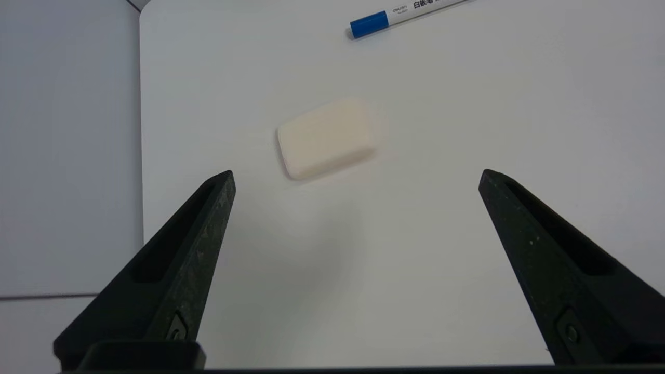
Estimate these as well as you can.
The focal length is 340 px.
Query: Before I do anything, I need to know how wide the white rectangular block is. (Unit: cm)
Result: 6.0 cm.
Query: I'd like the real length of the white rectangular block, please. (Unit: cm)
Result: 8.6 cm.
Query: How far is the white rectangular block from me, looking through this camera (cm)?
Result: 30.5 cm.
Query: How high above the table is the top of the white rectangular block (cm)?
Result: 2.7 cm.
